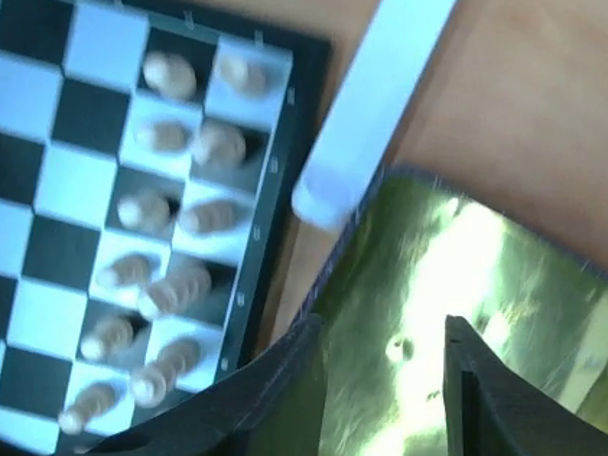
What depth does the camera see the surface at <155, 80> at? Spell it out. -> twenty-eight centimetres
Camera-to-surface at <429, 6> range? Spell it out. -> twenty-seven centimetres
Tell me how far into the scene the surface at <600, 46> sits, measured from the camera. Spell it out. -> twenty-eight centimetres
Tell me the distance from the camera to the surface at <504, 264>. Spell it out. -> twenty-nine centimetres
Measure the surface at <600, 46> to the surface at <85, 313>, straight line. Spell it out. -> twenty-seven centimetres
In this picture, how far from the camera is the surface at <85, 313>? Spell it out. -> thirty centimetres
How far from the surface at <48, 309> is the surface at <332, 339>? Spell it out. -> thirteen centimetres
